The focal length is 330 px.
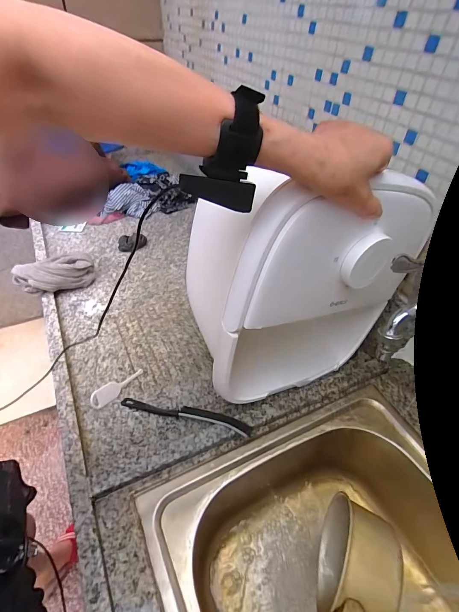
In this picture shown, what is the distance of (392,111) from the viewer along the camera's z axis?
1.666 feet

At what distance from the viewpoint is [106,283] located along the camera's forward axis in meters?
0.811

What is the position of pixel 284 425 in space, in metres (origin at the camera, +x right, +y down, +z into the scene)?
(0.094, 0.204, 0.561)

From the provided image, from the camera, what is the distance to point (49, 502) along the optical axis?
111.9 cm

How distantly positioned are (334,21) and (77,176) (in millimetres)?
793

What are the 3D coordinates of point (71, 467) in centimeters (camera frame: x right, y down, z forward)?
(-22.8, 23.2, 47.2)

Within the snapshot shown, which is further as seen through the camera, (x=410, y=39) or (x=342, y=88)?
(x=342, y=88)

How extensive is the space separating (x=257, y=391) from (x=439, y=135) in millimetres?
466

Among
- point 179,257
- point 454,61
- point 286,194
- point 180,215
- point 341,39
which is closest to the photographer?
point 286,194

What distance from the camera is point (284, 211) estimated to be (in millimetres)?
335

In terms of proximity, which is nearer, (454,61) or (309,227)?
(309,227)

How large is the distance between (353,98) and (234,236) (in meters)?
0.319

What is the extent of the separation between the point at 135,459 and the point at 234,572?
0.267 m

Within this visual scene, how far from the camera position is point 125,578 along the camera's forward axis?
1.311 ft

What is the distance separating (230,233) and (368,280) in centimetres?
20.9

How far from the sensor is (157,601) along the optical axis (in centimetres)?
38.8

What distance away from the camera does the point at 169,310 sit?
0.748 meters

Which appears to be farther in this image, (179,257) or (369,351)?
(179,257)

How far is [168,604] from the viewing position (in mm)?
388

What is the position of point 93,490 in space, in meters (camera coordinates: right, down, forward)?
(-0.187, 0.254, 0.452)

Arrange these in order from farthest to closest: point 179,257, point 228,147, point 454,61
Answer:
1. point 179,257
2. point 454,61
3. point 228,147

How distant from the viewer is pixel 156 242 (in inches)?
37.74

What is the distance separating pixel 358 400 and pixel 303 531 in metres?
0.258
